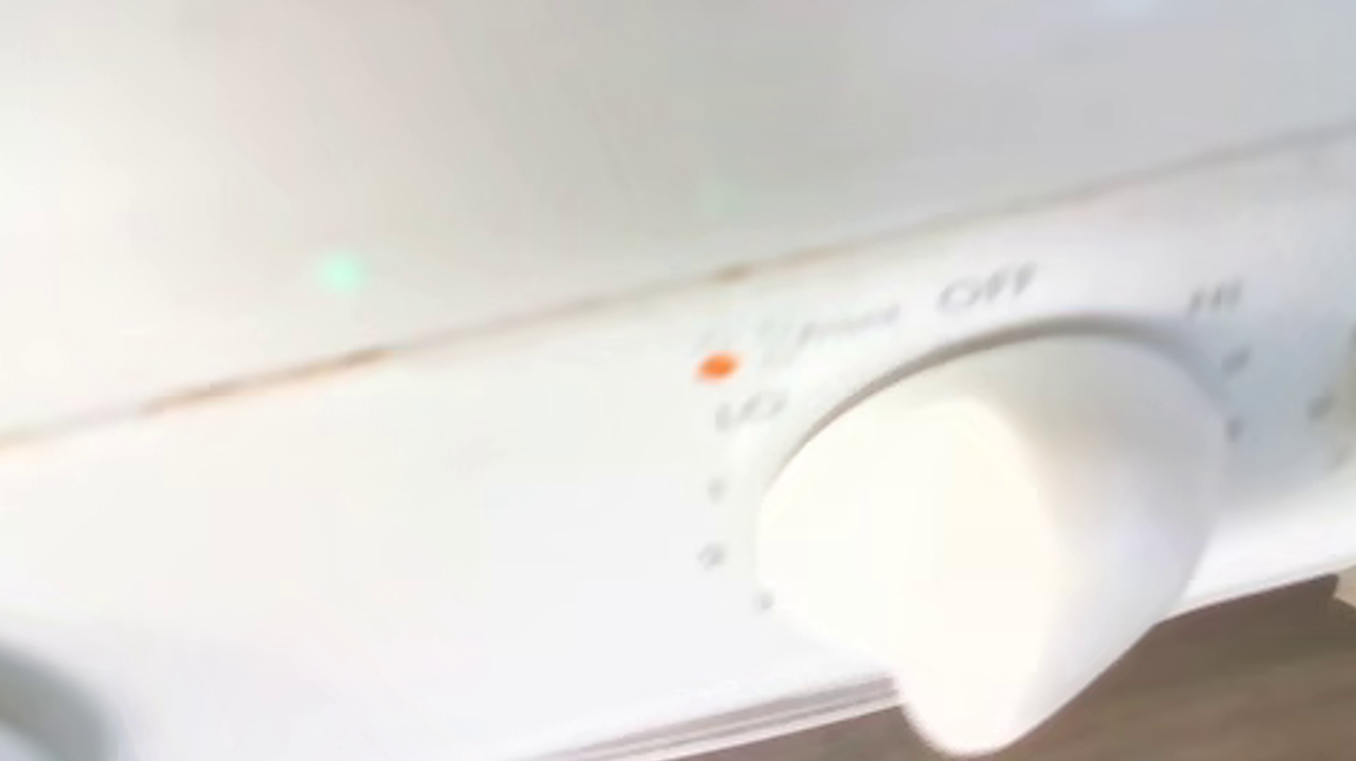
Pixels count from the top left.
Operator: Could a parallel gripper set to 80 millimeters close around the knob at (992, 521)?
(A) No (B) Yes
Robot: B
